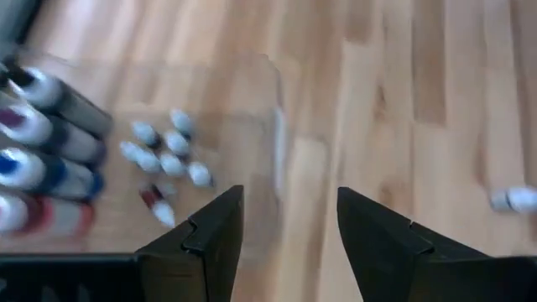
[request] Which way should the camera pan to push the white cap at column 13, row 208 further from the centre of the view, left or right?
[reply] Right.
[request] Sliding the small bottle at column 44, row 132 straight sideways out of the frame, which way is the shorter trip, right or left?
[reply] Left.
[request] Scanning this image left to right, as in English, would you reach the white cap at column 13, row 208 after or before the centre?
[reply] Before.
